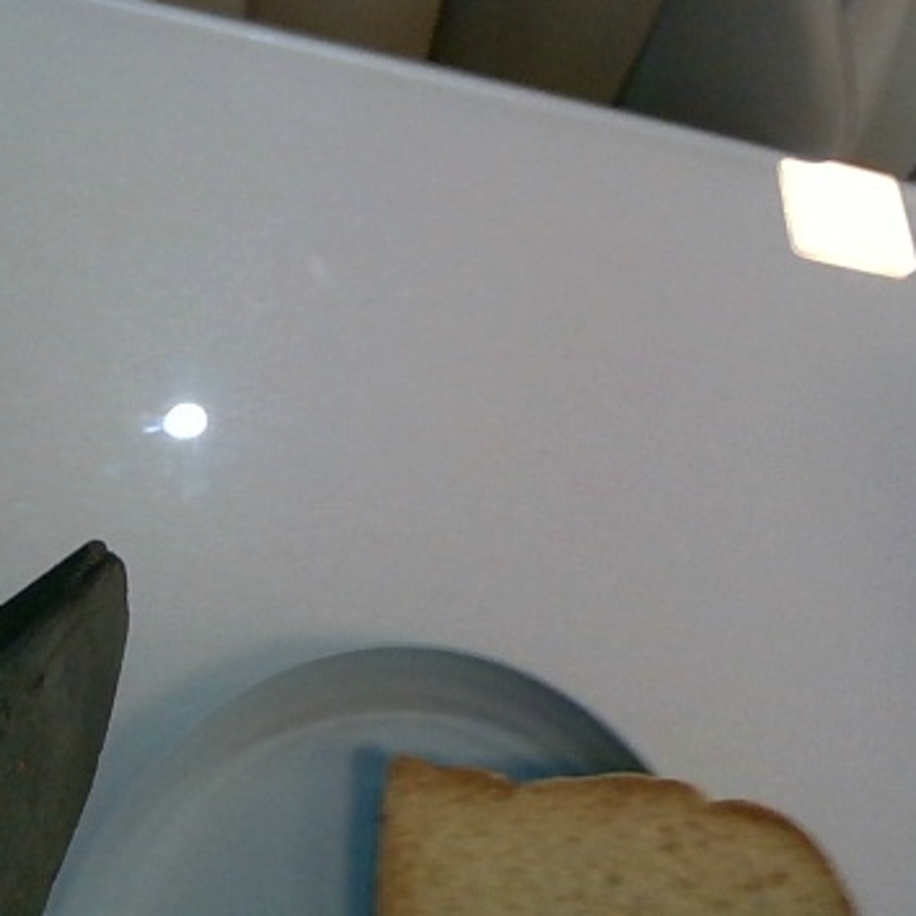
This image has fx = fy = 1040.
Moving the bread toward the plate at pixel [231, 862]: is that a move to the left or to the right in this view?
Left.

Does forward motion of 8 centimeters put the gripper's fingertips on the near side of the point level with the bread? Return a boolean.
True

